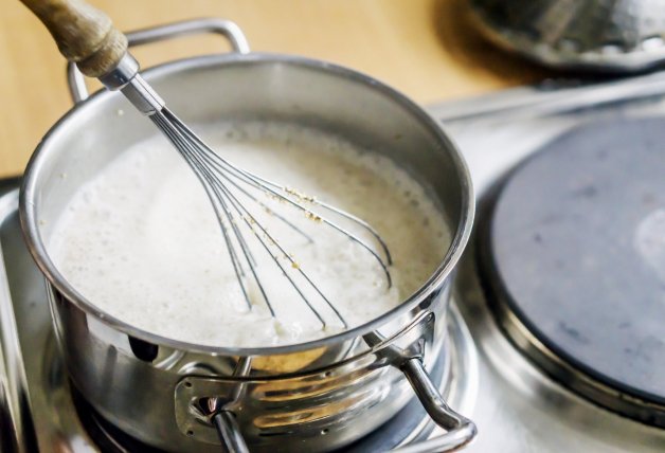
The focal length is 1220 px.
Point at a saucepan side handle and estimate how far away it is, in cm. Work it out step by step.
Location: (164, 35)
Edges: (67, 77), (234, 22)
Size in pixels = sqrt((234 - 67)^2 + (77 - 22)^2) = 176 px
True size: about 8.2 cm
Depth = focal length * true size / size in pixels = 1220 * 8.2 / 176 = 56.8 cm
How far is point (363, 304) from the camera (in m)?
0.521
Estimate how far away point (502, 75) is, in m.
0.679
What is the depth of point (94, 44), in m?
0.428
